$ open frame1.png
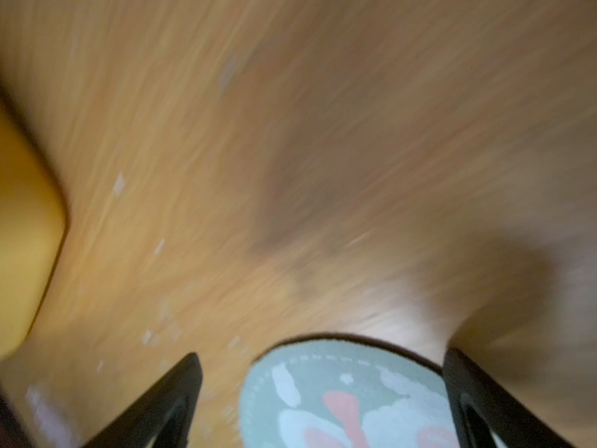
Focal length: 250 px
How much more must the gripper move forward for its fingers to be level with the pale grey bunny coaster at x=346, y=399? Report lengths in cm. Only counting the approach direction, the pale grey bunny coaster at x=346, y=399 is forward of the fingertip plane by 1.0 cm.
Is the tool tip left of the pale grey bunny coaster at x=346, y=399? Yep.
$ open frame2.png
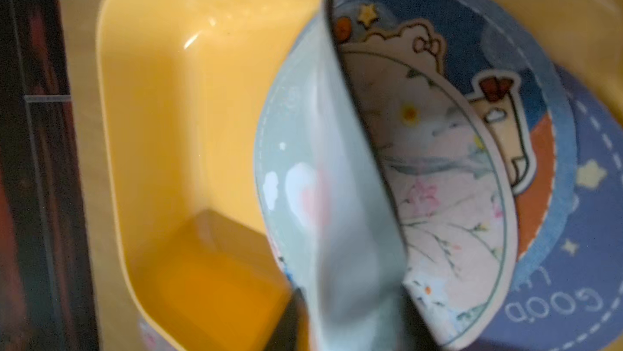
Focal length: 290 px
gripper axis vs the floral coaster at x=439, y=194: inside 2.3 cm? Nope.
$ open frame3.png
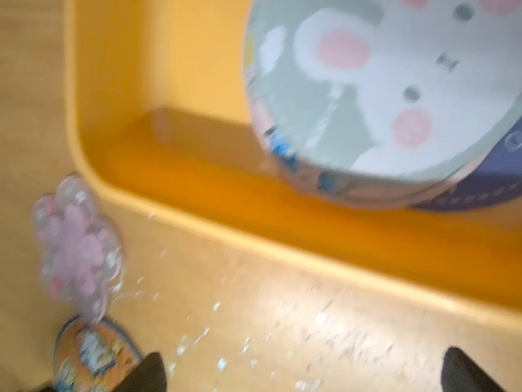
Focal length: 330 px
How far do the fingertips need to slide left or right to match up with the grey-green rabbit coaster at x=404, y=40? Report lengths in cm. Centering the tool tip on the grey-green rabbit coaster at x=404, y=40 calls for a sideways translation of 6.4 cm right.
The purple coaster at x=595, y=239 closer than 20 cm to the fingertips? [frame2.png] Yep.
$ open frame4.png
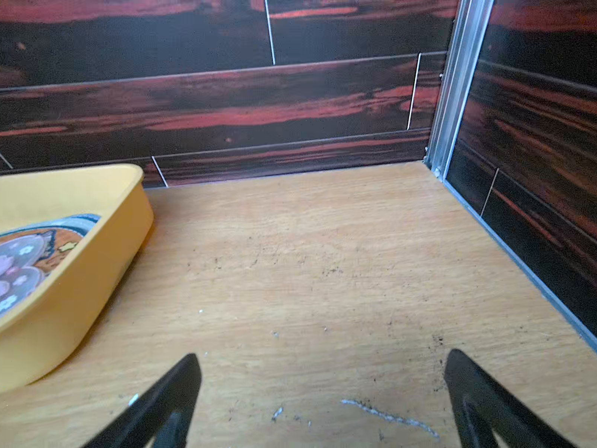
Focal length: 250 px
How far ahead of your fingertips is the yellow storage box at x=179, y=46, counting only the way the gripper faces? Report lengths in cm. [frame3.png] The fingertips would come level with the yellow storage box at x=179, y=46 after a forward move of 23.7 cm.
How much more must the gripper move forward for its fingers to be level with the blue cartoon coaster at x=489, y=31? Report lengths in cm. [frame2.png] In the gripper's forward direction, the gap from the tips to the blue cartoon coaster at x=489, y=31 measures 8.0 cm.
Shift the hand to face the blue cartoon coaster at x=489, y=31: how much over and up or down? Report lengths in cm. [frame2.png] Before approaching the blue cartoon coaster at x=489, y=31, the arm must first move 6.9 cm right and 6.8 cm up.
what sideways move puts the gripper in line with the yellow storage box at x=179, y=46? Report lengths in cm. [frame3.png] I need to move sideways to line up with the yellow storage box at x=179, y=46, and the move is 9.9 cm left.
